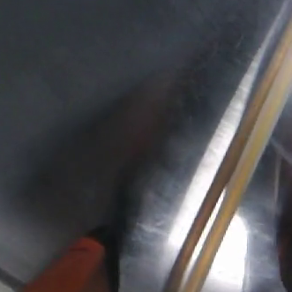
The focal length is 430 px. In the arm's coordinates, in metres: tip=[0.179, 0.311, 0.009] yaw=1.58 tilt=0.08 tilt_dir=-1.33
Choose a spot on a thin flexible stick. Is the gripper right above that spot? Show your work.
Thin flexible stick: at (275, 82)
Spot straight below the gripper: (206, 251)
Offset right in the image ≈ 0.015 m
Offset up in the image ≈ 0.049 m
Image right, in the arm's axes = (cos(yaw), sin(yaw)) = (cos(1.58), sin(1.58)) = (-0.009, 1.000)
Image up, in the arm's axes = (-sin(yaw), cos(yaw)) = (-1.000, -0.009)
Move = offset right · image right + offset up · image up = 0.015 · (-0.009, 1.000) + 0.049 · (-1.000, -0.009) = (-0.049, 0.015) m
Goal = tip + move = (0.179, 0.311) + (-0.049, 0.015) = (0.130, 0.326) m
Length of the move = √((-0.049)² + 0.015²) = 0.051 m
Lined up (within 0.02 m)? 0.051 ≥ 0.02, so no
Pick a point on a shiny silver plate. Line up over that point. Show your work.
Shiny silver plate: at (59, 64)
Spot straight below the gripper: (206, 251)
Offset right in the image ≈ -0.039 m
Offset up in the image ≈ 0.051 m
Image right, in the arm's axes = (cos(yaw), sin(yaw)) = (cos(1.58), sin(1.58)) = (-0.009, 1.000)
Image up, in the arm's axes = (-sin(yaw), cos(yaw)) = (-1.000, -0.009)
Move = offset right · image right + offset up · image up = -0.039 · (-0.009, 1.000) + 0.051 · (-1.000, -0.009) = (-0.051, -0.039) m
Goal = tip + move = (0.179, 0.311) + (-0.051, -0.039) = (0.128, 0.272) m
Length of the move = √((-0.051)² + (-0.039)²) = 0.064 m
Lined up before the move (within 0.02 m)? 0.064 ≥ 0.02, so no
